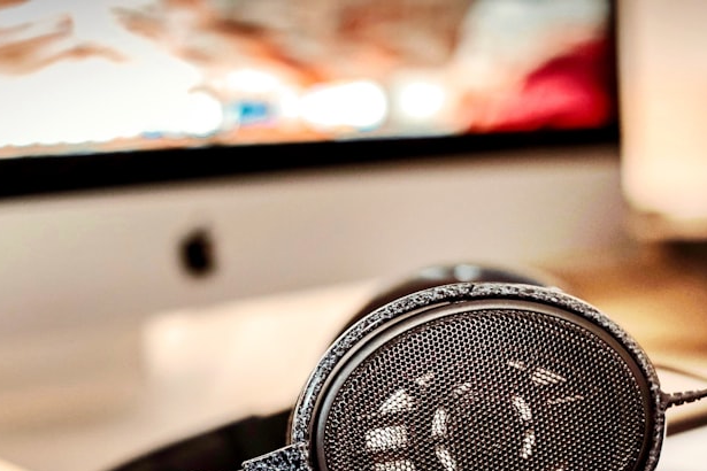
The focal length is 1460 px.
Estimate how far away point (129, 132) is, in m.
0.591
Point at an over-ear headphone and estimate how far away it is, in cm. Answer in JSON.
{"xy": [416, 441], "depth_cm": 43.2}
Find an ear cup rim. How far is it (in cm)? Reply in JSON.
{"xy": [448, 303], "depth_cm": 42.8}
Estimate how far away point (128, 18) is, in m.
0.584
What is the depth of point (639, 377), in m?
0.438
